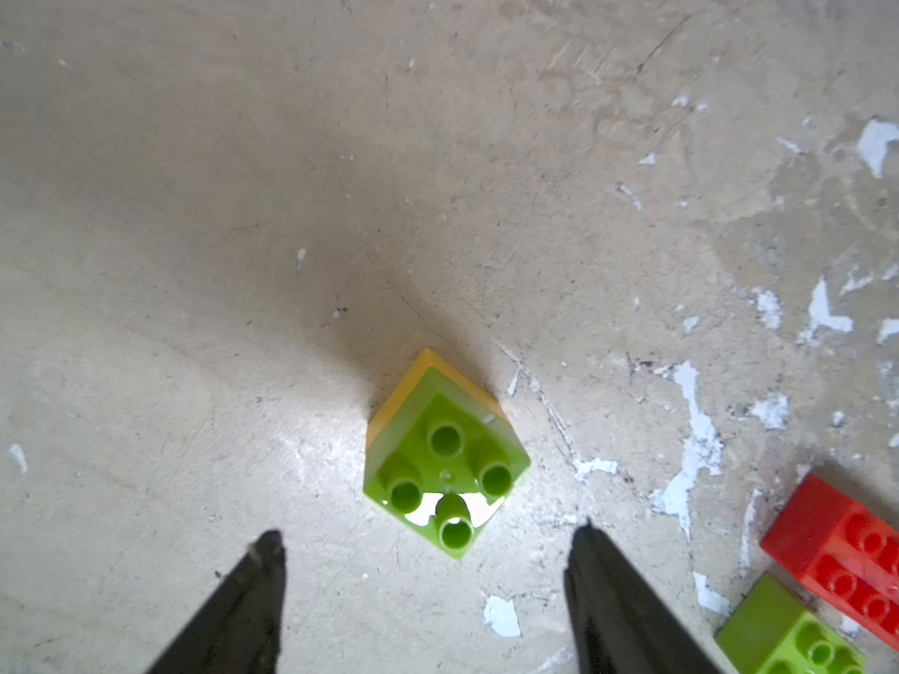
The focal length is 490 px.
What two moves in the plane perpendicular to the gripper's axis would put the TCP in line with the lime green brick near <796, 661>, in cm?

12.0 centimeters right, 9.3 centimeters down.

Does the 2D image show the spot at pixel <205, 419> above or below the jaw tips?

Above.

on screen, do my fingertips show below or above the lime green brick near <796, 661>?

Above.

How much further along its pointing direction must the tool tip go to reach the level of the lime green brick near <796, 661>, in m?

0.030 meters.

